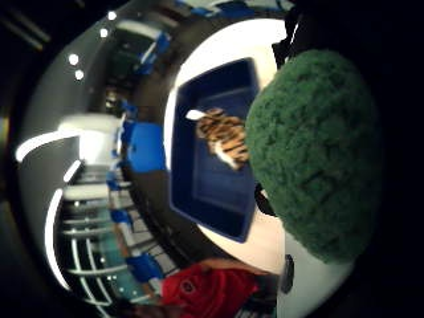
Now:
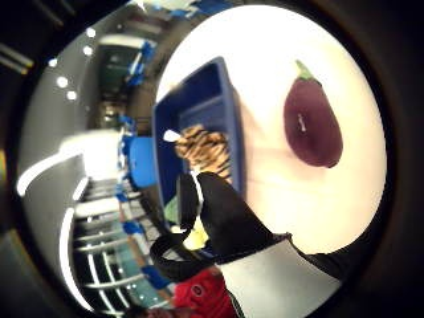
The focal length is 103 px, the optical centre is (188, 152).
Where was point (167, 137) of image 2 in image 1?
[190, 115]
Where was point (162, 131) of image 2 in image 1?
[182, 111]
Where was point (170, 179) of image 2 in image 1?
[182, 158]
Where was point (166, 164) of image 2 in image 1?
[181, 142]
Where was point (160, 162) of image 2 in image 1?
[177, 138]
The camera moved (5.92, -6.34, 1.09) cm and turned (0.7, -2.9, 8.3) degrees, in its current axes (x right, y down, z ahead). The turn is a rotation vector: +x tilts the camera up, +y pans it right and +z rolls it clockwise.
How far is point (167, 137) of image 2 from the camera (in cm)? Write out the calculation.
Same point in image 1: (190, 115)
Lens distortion: small
Corrected for the turn = (190, 115) rotated by (-0.7, 2.9, -8.3) degrees = (190, 116)
Disparity in x = 190 − 167 = 23 px
Pixels from centre = 190 − 188 = 2 px
Depth = (focal length × move right − pixels from centre × move ahead) / disparity = (103 × 5.92 − 2 × 1.09) / 23 = (609.76 − 2.18) / 23 = 607.58 / 23 = 26.4 cm
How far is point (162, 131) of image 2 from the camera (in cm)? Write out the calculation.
Same point in image 1: (182, 111)
Lens distortion: small
Corrected for the turn = (182, 111) rotated by (-0.7, 2.9, -8.3) degrees = (182, 113)
Disparity in x = 182 − 162 = 20 px
Pixels from centre = 182 − 188 = -6 px
Depth = (focal length × move right − pixels from centre × move ahead) / disparity = (103 × 5.92 − (-6) × 1.09) / 20 = (609.76 − (-6.54)) / 20 = 616.3 / 20 = 30.8 cm
